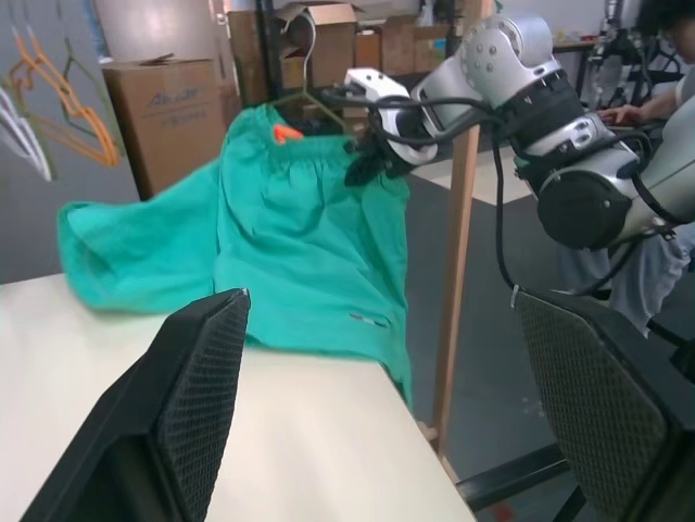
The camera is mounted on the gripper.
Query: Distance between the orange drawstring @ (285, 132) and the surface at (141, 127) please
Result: 75.9cm
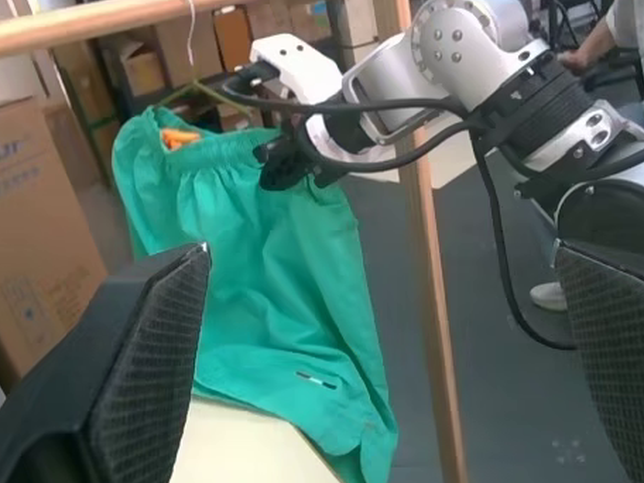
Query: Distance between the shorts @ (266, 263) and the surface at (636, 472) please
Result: 40.4cm
